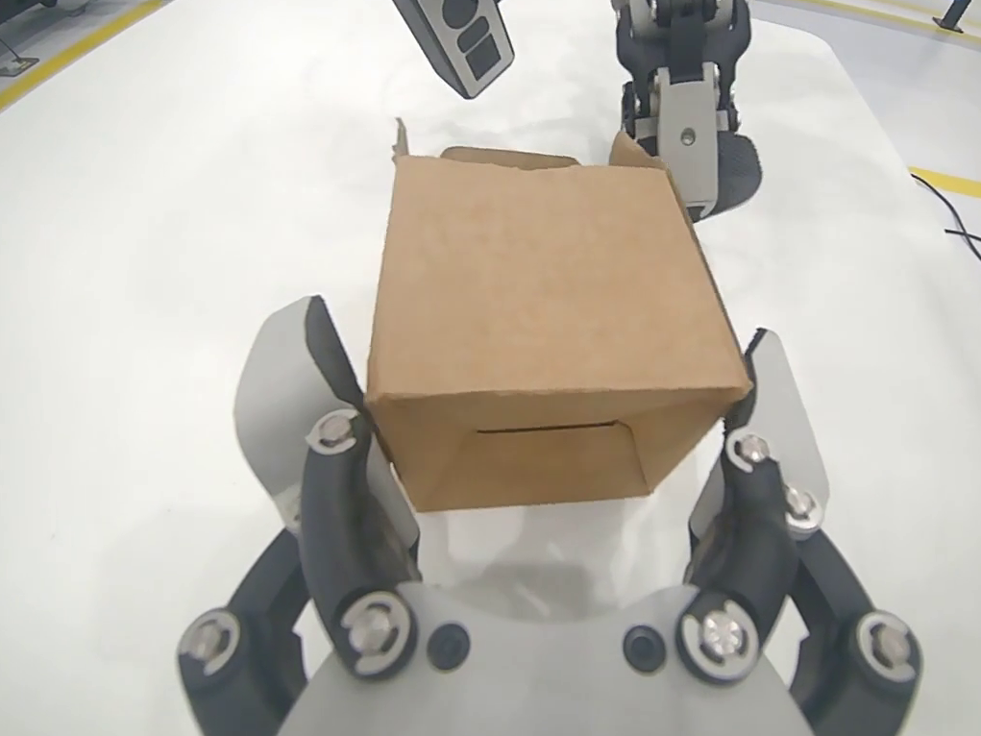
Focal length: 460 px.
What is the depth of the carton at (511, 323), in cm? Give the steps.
True size ≈ 8.0 cm
Endpoints: (374, 318), (733, 332)
Size in pixels = √((733 − 374)² + (332 − 318)²) = 359 px
Depth = focal length × true size / size in pixels = 460 × 8.0 / 359 = 10.3 cm
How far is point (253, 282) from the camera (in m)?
0.197
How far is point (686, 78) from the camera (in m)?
0.161
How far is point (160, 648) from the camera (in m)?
0.117
